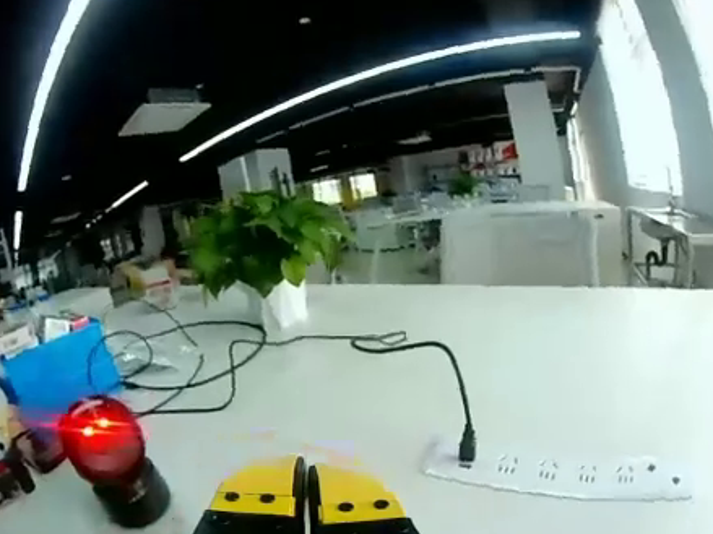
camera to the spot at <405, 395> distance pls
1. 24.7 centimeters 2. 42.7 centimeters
2.
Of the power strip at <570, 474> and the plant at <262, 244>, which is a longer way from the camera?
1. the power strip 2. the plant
2.
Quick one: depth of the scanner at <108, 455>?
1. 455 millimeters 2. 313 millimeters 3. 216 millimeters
3.
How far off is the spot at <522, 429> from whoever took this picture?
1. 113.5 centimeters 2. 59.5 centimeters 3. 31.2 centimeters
3.
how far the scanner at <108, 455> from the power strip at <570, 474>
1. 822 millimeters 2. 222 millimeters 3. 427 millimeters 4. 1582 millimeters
3.
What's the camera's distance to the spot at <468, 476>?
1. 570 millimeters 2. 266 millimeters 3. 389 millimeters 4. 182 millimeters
2.
